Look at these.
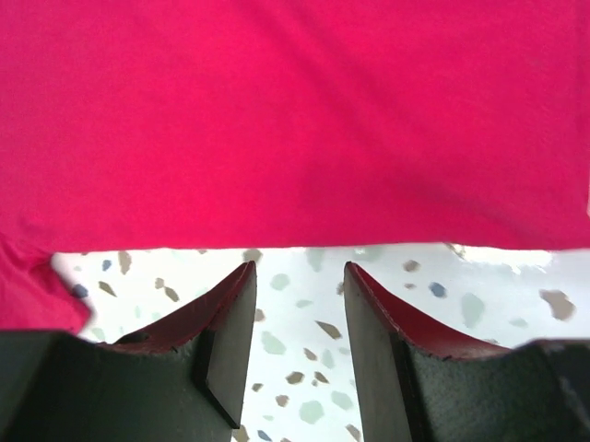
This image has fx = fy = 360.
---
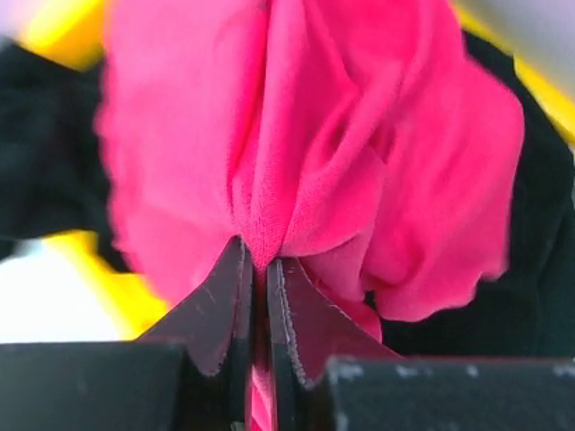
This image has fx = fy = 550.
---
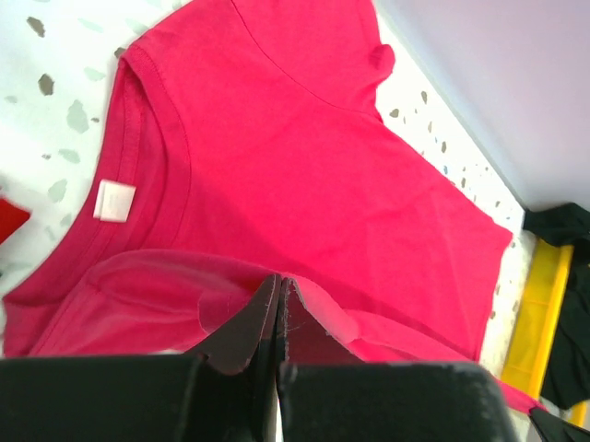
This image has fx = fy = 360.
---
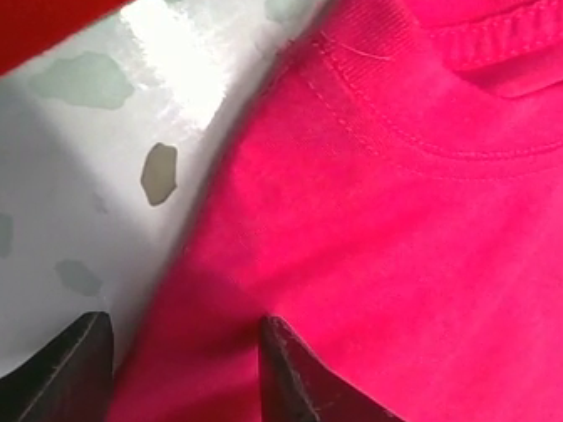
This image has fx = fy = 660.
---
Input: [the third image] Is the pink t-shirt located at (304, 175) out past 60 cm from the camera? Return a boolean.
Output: False
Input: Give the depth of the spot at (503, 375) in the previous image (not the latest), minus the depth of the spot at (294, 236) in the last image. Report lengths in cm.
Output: 46.7 cm
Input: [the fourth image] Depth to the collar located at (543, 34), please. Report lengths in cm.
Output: 16.2 cm
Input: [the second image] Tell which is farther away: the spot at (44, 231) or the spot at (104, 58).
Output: The spot at (104, 58)
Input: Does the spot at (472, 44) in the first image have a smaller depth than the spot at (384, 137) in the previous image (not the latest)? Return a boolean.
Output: True
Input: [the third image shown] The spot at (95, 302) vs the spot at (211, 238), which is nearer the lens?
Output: The spot at (95, 302)
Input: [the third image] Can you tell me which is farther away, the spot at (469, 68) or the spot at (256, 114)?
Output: The spot at (469, 68)
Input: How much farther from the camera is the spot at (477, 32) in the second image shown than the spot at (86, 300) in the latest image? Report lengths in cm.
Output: 11.2 cm
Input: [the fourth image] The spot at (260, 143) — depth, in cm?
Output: 14.5 cm
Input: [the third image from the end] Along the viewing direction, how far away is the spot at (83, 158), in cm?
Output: 31.7 cm
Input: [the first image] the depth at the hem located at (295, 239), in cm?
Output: 22.9 cm
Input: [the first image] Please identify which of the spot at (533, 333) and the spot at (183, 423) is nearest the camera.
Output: The spot at (183, 423)
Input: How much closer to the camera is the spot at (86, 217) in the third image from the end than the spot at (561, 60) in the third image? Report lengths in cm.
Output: 10.3 cm
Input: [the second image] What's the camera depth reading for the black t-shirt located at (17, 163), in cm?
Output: 30.4 cm
